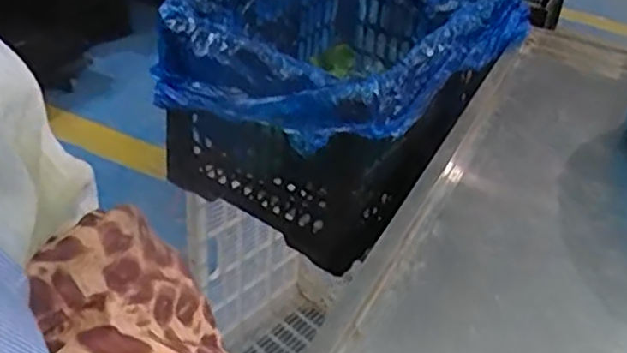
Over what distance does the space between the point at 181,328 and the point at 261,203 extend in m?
0.653

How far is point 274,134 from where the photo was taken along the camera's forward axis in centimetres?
96.5

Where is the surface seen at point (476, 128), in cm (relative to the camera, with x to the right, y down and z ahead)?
(19.0, -5.6, 79.3)

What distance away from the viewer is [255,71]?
823 millimetres

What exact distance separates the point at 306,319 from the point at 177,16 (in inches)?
37.07

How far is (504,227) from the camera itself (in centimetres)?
68.0

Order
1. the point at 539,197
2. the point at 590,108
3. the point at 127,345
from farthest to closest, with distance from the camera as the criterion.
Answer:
1. the point at 590,108
2. the point at 539,197
3. the point at 127,345

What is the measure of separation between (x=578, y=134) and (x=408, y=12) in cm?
43.9

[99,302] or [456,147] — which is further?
[456,147]

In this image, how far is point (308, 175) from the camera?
960 mm

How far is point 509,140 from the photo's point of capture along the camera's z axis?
2.604ft

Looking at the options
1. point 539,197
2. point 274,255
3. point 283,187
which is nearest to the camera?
point 539,197

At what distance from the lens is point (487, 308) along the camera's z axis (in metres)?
0.601

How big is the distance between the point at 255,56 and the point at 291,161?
0.199 m

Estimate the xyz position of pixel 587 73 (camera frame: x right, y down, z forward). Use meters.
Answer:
(0.383, -0.144, 0.945)

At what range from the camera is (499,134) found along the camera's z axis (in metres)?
0.802

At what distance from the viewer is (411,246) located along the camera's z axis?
64.4 cm

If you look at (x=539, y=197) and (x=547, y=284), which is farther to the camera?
(x=539, y=197)

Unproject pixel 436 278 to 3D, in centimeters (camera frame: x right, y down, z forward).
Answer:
(11.0, 9.1, 61.9)

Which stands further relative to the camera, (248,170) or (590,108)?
(248,170)

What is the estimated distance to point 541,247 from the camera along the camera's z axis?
26.14 inches

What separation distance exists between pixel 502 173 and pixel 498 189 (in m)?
0.033

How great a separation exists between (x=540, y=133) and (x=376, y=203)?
291 millimetres
